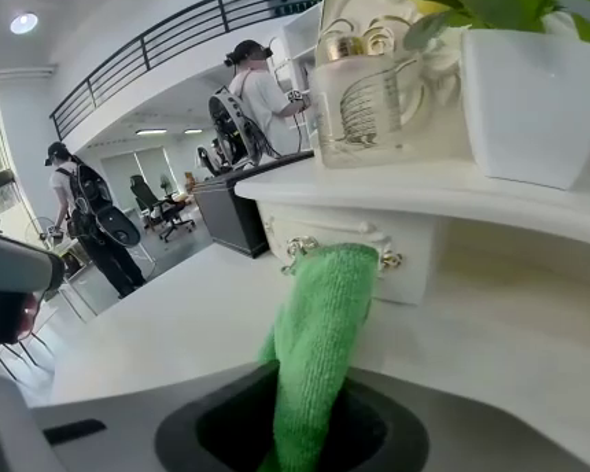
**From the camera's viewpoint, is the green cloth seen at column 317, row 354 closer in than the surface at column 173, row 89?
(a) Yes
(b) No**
a

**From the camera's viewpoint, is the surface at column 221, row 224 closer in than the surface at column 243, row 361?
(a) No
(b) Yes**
a

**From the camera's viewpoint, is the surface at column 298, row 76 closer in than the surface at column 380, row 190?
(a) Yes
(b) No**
b

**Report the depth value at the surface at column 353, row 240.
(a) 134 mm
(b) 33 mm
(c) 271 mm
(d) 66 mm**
a

